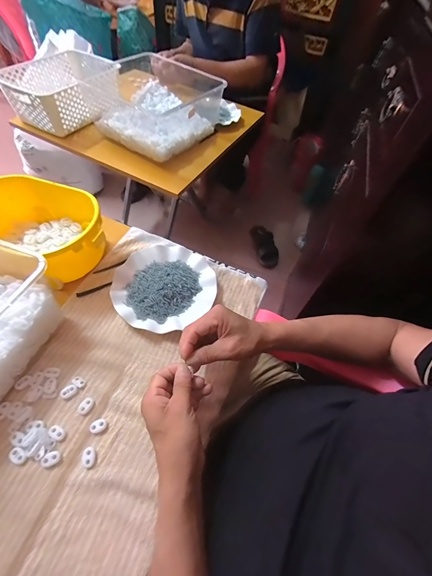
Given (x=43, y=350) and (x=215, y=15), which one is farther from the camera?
(x=215, y=15)

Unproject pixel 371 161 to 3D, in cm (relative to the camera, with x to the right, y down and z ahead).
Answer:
(31.5, -25.6, 52.3)

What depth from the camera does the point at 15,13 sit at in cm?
128.3

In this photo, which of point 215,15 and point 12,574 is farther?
point 215,15

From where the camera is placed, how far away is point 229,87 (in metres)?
1.095

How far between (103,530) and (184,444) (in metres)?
0.154

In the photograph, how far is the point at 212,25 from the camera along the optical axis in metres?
0.987

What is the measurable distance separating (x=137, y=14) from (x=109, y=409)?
1806 mm

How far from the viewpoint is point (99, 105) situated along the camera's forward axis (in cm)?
77.5

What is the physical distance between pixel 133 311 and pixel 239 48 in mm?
1134

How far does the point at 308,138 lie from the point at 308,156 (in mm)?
107

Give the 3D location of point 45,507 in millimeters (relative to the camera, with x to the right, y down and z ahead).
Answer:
(-203, 260, 307)

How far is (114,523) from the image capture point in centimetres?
30.5

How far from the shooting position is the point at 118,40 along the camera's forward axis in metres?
1.332

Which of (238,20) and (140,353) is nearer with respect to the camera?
(140,353)

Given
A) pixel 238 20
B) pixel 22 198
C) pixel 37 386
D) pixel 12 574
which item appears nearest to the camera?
pixel 12 574

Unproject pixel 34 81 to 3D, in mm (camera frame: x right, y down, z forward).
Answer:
(-552, -627, 787)

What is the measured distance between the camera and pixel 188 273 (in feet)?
1.604

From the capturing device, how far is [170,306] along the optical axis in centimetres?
45.3

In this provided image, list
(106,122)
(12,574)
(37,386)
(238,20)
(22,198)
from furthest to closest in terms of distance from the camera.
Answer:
(238,20), (106,122), (22,198), (37,386), (12,574)

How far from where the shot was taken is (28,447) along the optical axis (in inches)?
13.05

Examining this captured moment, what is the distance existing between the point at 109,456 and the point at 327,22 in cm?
175.4

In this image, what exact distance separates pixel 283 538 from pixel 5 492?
1.066 feet
